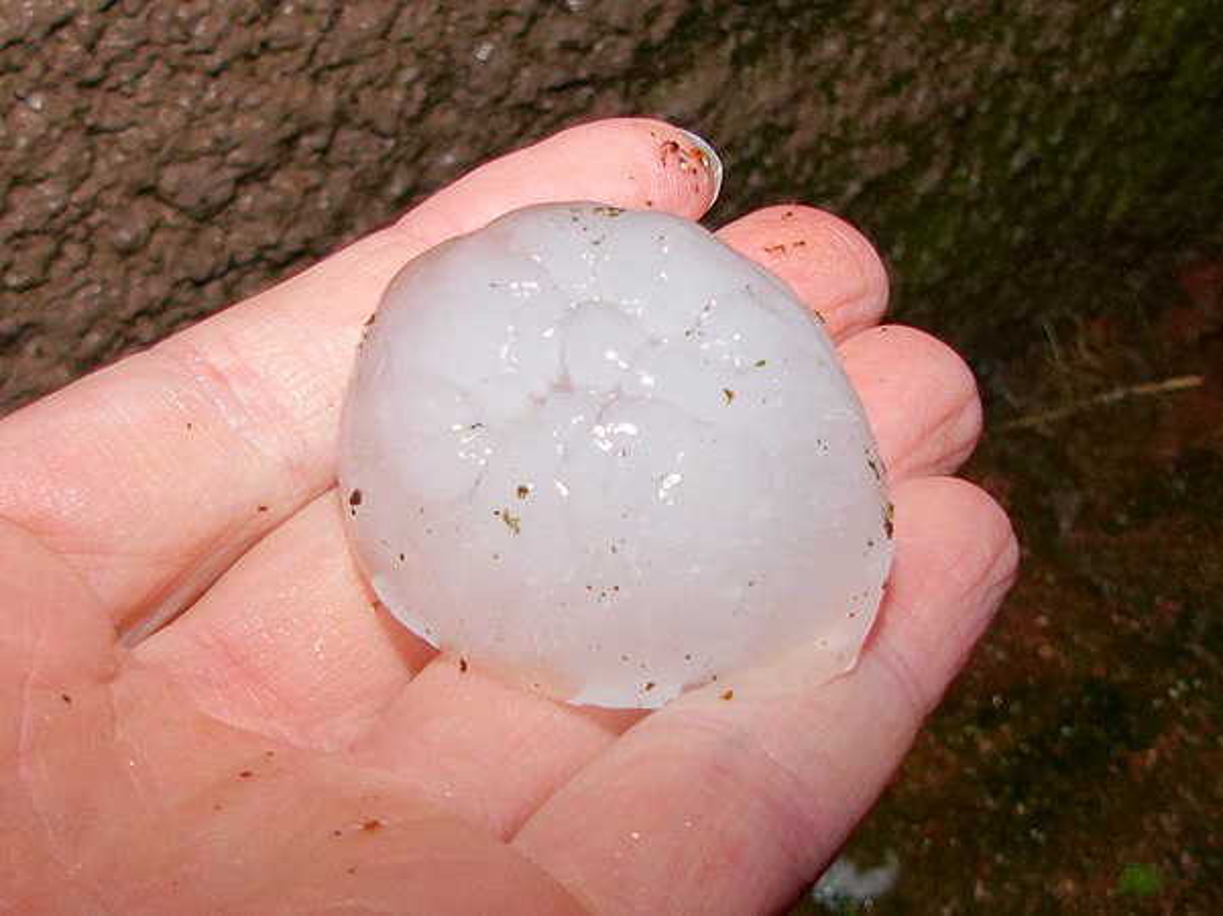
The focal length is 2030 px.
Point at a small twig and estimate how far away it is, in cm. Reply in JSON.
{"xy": [1101, 402], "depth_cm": 29.0}
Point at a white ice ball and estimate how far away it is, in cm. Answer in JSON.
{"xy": [613, 461], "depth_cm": 18.4}
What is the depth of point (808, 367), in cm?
19.1
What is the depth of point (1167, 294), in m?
0.298
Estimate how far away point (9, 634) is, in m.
0.177
